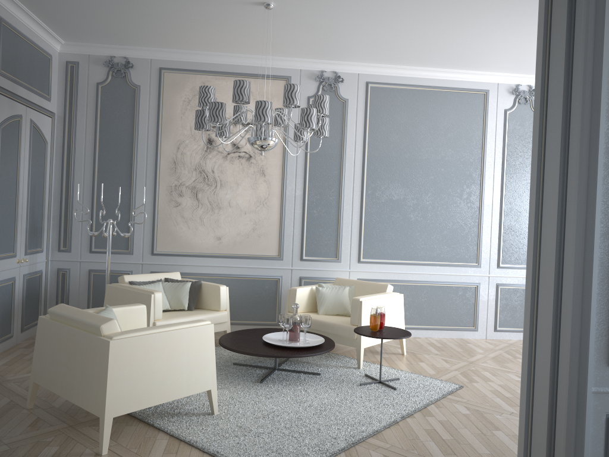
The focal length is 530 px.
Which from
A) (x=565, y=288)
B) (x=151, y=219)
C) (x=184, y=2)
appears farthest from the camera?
(x=151, y=219)

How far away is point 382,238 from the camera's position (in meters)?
5.38

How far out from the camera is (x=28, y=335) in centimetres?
469

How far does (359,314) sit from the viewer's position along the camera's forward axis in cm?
419

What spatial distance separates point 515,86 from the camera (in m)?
5.49

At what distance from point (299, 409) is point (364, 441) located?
53cm

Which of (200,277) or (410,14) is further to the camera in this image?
(200,277)

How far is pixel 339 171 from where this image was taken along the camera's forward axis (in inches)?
210

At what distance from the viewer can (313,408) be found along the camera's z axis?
3.25 meters

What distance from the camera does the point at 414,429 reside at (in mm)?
3023

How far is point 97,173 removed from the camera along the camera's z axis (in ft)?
16.8

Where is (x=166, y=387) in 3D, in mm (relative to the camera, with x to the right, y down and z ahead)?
(-737, 898, 2823)

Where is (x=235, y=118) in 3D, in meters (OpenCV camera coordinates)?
(-0.55, -0.81, 4.23)

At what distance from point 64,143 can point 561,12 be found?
4540 mm

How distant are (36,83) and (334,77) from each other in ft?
9.02

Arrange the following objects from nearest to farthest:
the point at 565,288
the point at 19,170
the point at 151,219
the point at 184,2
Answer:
the point at 565,288 < the point at 184,2 < the point at 19,170 < the point at 151,219

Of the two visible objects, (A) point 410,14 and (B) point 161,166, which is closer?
(A) point 410,14

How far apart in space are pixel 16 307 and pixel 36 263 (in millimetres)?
489

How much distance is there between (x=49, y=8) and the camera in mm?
4182

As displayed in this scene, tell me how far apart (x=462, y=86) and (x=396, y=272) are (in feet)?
6.66

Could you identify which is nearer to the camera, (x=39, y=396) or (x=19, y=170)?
(x=39, y=396)

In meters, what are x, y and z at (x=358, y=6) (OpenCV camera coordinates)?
(0.39, -1.56, 3.86)

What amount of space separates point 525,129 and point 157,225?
390cm
